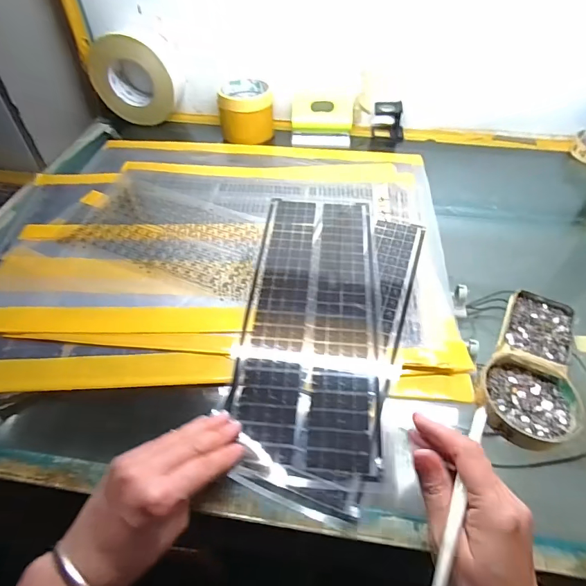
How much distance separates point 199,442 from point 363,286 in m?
0.239

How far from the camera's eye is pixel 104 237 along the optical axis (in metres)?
0.501

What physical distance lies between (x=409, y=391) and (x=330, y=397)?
0.248 feet

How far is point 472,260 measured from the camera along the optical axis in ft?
2.867

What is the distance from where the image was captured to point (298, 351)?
15.19 inches

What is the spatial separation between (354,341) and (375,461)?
4.47 inches

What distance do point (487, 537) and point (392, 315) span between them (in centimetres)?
21.6

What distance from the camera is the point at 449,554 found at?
238 millimetres

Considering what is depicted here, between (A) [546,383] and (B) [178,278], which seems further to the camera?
(B) [178,278]

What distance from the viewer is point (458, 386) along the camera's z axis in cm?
36.8

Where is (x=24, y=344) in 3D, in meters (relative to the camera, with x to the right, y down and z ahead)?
(-0.273, 0.053, 0.400)

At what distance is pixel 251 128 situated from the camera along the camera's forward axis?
2.207ft

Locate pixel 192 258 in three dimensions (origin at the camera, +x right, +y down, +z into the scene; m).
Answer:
(-0.121, -0.042, 0.476)

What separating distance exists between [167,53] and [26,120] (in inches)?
17.61

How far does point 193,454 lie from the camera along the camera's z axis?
0.962ft

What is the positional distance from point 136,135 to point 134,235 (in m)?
0.368

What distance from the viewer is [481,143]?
696mm

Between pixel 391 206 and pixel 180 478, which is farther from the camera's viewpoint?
pixel 391 206

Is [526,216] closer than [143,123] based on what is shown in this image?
No

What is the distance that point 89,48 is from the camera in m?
0.643

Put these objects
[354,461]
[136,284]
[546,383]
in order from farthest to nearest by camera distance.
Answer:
1. [136,284]
2. [546,383]
3. [354,461]

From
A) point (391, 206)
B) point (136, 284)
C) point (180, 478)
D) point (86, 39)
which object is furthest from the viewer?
point (86, 39)

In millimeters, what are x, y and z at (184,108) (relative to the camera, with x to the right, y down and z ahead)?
(-201, -342, 727)
